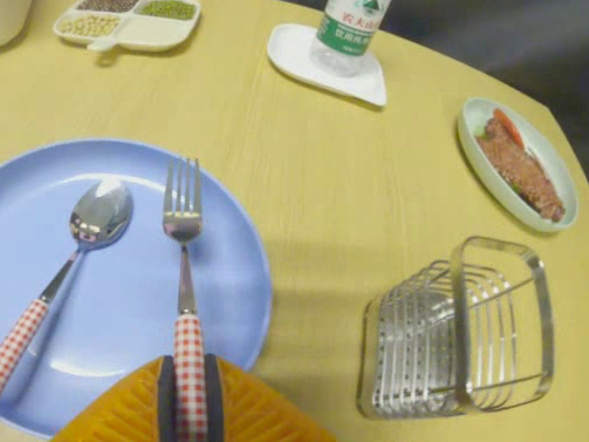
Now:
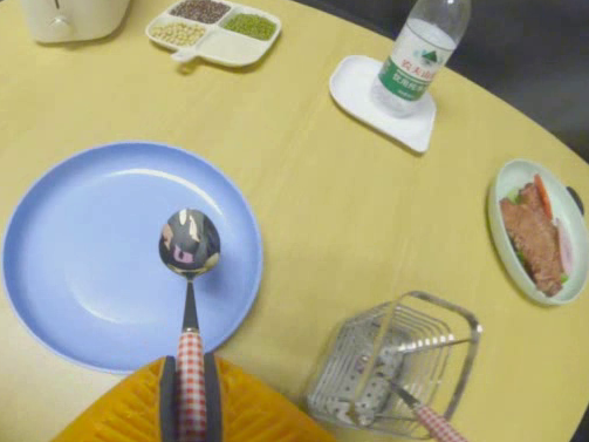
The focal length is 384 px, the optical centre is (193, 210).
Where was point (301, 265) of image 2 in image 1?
[304, 245]
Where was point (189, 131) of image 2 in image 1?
[127, 121]
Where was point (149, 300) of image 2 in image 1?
[140, 326]
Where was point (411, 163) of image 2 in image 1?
[375, 118]
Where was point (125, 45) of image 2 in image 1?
[32, 48]
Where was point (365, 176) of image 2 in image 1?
[335, 138]
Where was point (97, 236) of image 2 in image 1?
[50, 258]
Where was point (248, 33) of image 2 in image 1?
[168, 15]
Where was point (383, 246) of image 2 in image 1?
[380, 207]
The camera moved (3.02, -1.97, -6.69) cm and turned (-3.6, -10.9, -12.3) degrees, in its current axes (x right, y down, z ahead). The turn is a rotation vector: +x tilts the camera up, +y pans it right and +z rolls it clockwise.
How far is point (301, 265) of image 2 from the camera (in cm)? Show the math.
Same point in image 1: (304, 245)
Lens distortion: too large to triangulate
Depth ≈ 31.8 cm
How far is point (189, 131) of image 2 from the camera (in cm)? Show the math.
Same point in image 1: (127, 121)
Lens distortion: too large to triangulate
Depth ≈ 38.5 cm
